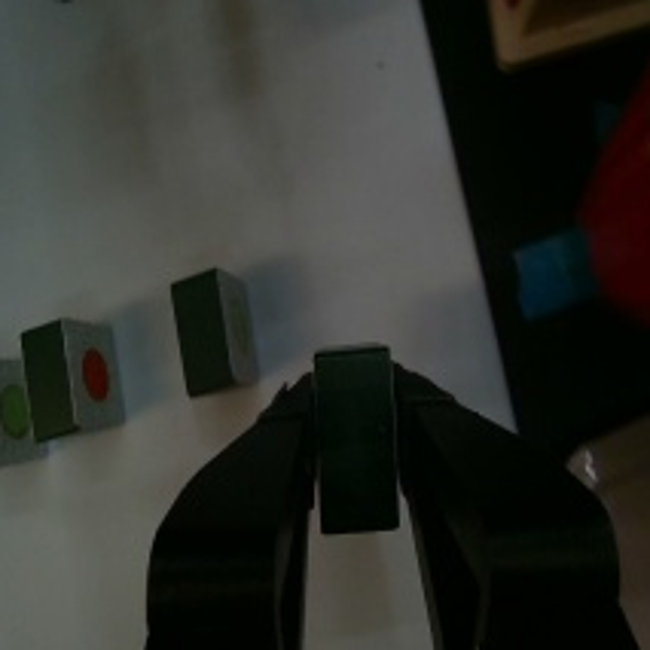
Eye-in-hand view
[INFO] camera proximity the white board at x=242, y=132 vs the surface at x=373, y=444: surface at x=373, y=444
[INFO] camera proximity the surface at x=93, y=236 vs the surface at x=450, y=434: surface at x=450, y=434
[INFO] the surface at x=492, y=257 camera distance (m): 0.213
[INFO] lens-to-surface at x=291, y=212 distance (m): 0.227
